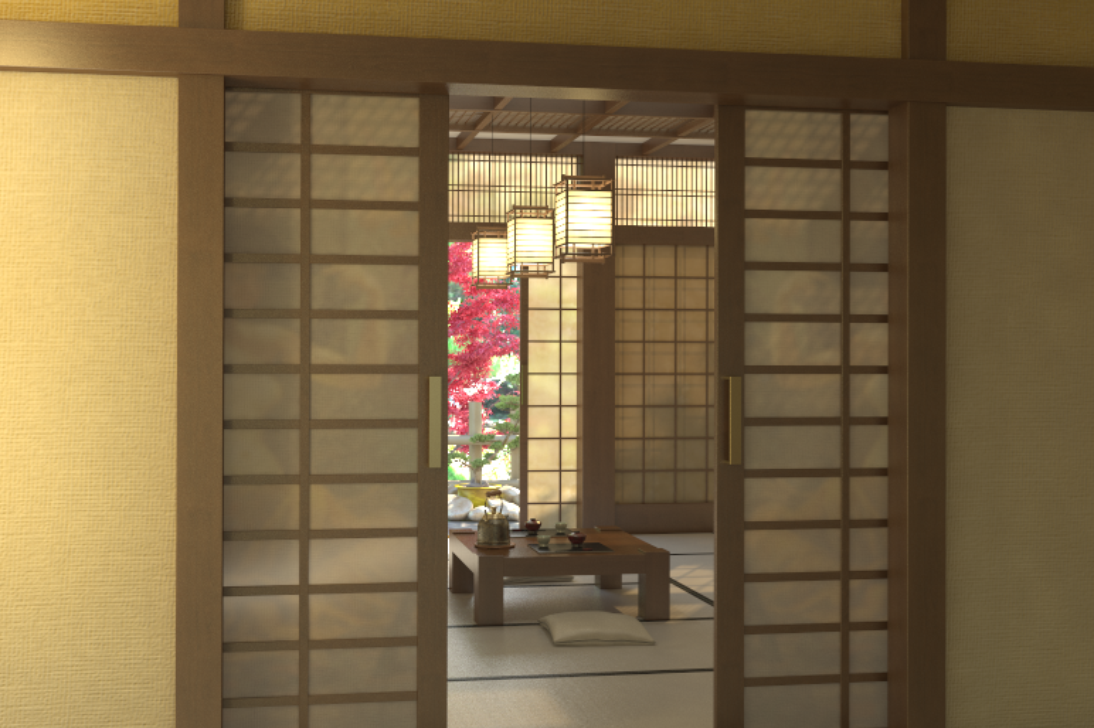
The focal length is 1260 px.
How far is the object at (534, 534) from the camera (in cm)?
717.4
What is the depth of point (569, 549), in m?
6.617
